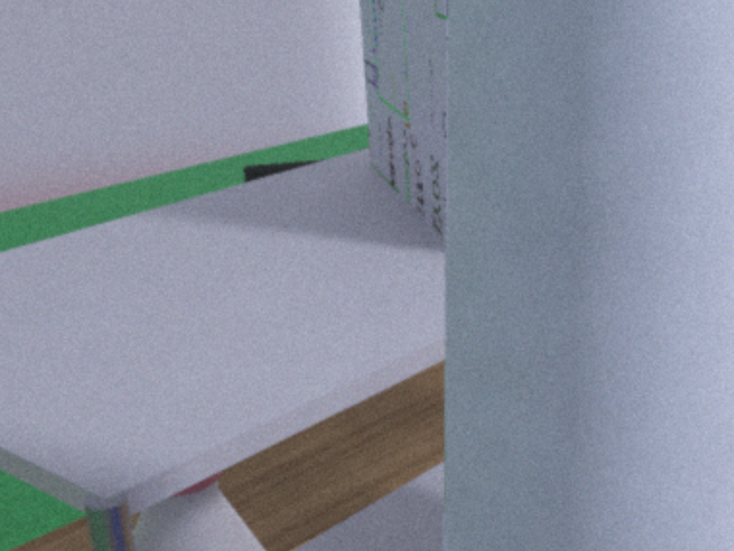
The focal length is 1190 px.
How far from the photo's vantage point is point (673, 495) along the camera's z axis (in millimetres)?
215

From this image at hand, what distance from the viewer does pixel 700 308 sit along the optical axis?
0.688ft

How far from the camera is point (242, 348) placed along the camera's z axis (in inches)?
16.92

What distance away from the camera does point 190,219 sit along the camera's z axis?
597 millimetres

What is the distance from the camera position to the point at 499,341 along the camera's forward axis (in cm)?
22.0

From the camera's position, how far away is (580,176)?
20.6 cm

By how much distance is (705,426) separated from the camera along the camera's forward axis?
214 millimetres
